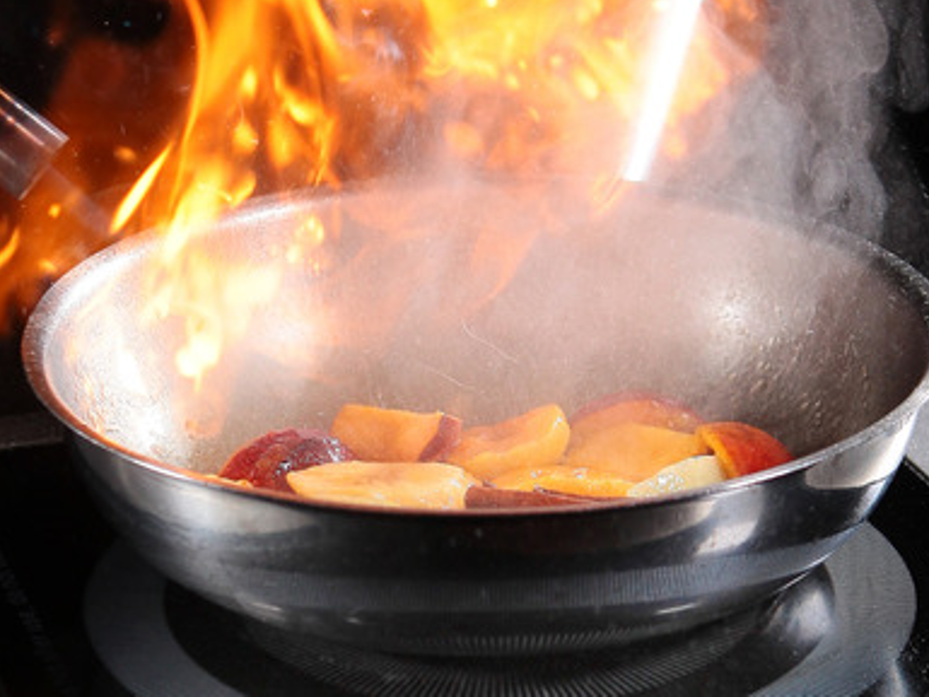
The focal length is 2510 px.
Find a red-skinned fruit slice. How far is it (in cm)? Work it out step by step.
Location: (633, 449)
Edge pixels: (565, 452), (700, 444)
Span in the image = √((700 − 565)² + (452 − 444)²) = 135 px
True span ≈ 4.1 cm
Distance = focal length × true span / span in the image = 2510 × 4.1 / 135 = 76.2 cm
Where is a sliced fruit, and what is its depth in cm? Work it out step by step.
Location: (384, 483)
Edge pixels: (285, 478), (474, 485)
Span in the image = √((474 − 285)² + (485 − 478)²) = 189 px
True span ≈ 5.3 cm
Distance = focal length × true span / span in the image = 2510 × 5.3 / 189 = 70.4 cm
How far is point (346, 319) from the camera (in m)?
0.83
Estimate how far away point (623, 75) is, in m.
0.96
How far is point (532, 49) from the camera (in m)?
0.97
